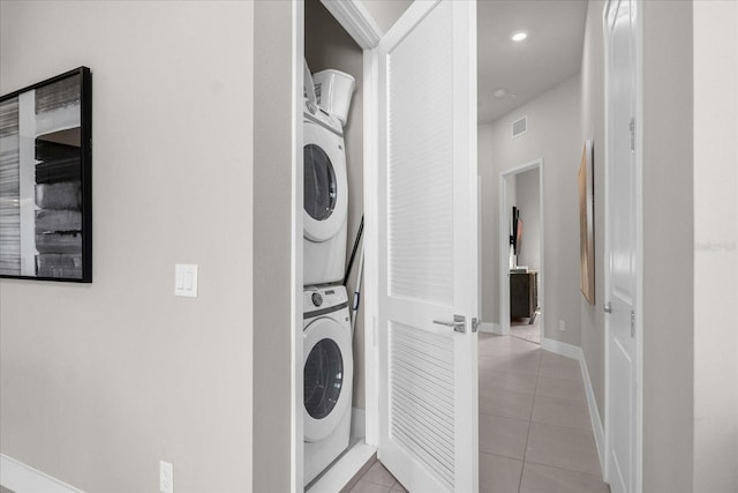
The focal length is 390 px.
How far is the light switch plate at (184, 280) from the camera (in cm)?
136.9
